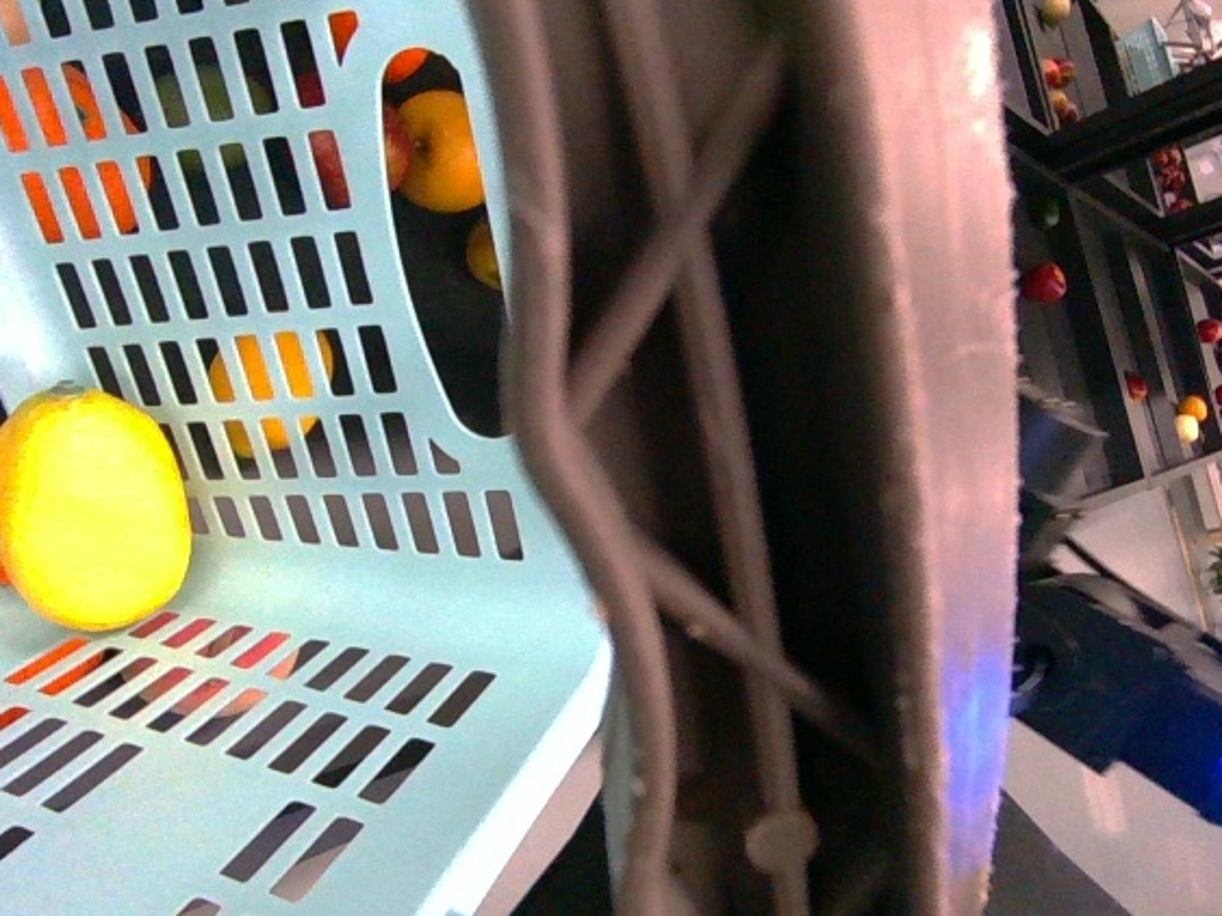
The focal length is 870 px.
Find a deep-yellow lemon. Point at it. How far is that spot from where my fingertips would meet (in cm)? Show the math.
Where the fingertips would meet: at (768, 651), depth ≈ 10.2 cm
Deep-yellow lemon: at (87, 506), depth ≈ 27.2 cm
Ahead = object depth - fingertip depth = 27.2 - 10.2 = 17.0 cm
Right of the fingertips ≈ -20.0 cm
Down from the fingertips ≈ -0.9 cm
Distance = √(ahead² + right² + down²) = √(17.0² + (-20.0)² + (-0.9)²) = 26.3 cm
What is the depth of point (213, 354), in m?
0.283
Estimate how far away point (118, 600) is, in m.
0.273
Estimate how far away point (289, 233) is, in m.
0.256
